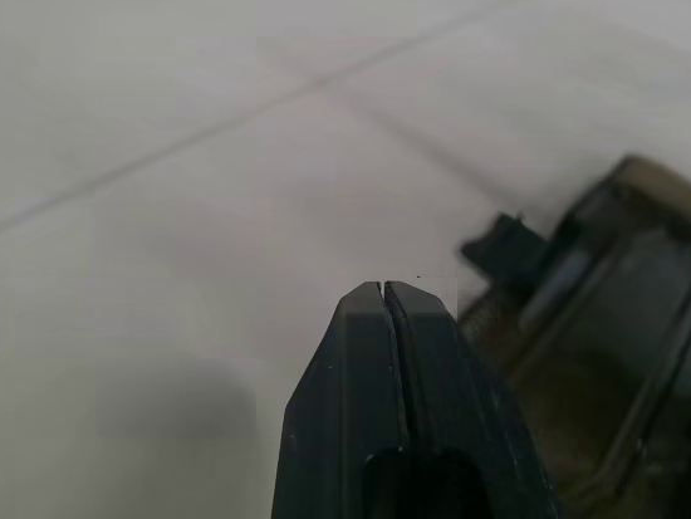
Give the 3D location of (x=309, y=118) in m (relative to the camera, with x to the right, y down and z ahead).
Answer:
(-0.015, -0.059, 0.208)

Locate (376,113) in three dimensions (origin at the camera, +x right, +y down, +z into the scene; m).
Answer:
(0.013, -0.065, 0.222)

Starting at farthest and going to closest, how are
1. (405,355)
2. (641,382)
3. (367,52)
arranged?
1. (367,52)
2. (641,382)
3. (405,355)

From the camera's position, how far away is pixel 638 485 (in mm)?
120

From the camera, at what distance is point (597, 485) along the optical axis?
11.7 centimetres

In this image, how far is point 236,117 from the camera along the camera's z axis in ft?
0.654

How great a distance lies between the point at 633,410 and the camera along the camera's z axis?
133 millimetres

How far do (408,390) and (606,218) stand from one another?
16.1cm

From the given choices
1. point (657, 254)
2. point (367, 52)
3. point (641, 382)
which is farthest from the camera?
point (367, 52)

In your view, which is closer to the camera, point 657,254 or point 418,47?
point 657,254

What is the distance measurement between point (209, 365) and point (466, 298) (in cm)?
7.8

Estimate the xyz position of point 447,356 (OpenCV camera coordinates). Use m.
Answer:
(0.014, 0.013, 0.068)

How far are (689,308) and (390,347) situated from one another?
5.67 inches

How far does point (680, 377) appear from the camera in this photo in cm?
14.5

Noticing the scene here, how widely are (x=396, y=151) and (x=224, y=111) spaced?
0.072m

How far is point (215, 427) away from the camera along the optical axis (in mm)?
110

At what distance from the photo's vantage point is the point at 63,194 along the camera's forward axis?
15.4 cm

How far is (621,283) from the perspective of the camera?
16.6 centimetres

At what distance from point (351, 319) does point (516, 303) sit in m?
0.094

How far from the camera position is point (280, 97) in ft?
0.706

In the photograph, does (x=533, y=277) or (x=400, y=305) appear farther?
(x=533, y=277)

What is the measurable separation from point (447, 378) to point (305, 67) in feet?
0.675

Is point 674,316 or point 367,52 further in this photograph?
point 367,52
